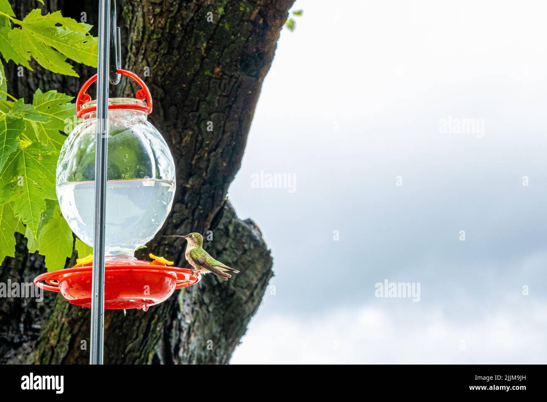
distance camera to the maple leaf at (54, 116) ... 109.4 cm
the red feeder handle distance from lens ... 104.3 cm
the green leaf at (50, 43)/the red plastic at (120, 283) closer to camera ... the red plastic
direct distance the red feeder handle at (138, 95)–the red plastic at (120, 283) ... 24.6 cm
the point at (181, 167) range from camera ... 139.7 cm
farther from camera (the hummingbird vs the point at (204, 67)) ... the point at (204, 67)
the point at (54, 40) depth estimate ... 106.3 cm
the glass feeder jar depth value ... 103.5 cm
